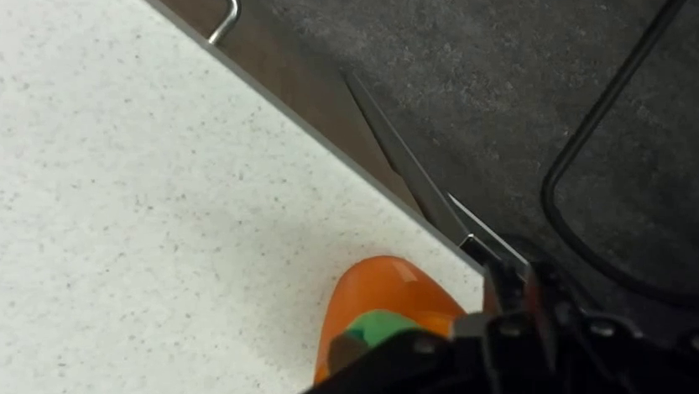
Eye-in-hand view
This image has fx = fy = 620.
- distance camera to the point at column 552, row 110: 1216 millimetres.
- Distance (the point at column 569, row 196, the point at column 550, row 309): 1232 millimetres.
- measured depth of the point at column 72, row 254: 293 millimetres.
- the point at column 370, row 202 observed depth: 298 millimetres.
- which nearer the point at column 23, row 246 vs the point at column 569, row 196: The point at column 23, row 246.
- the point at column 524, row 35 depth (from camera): 1160 millimetres.
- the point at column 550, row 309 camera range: 131 millimetres.
